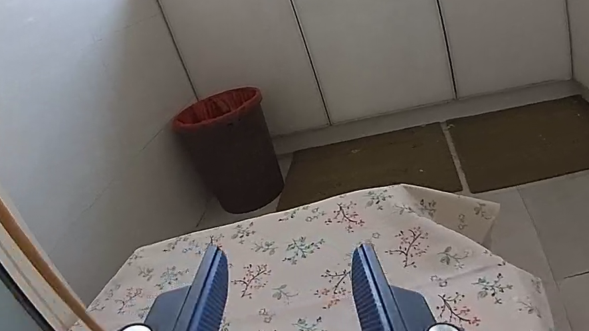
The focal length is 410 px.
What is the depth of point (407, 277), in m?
0.44
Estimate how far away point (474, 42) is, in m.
1.08
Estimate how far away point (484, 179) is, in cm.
94.5
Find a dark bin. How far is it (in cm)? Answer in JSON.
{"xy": [222, 130], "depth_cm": 104.5}
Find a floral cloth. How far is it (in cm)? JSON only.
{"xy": [288, 310], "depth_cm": 45.3}
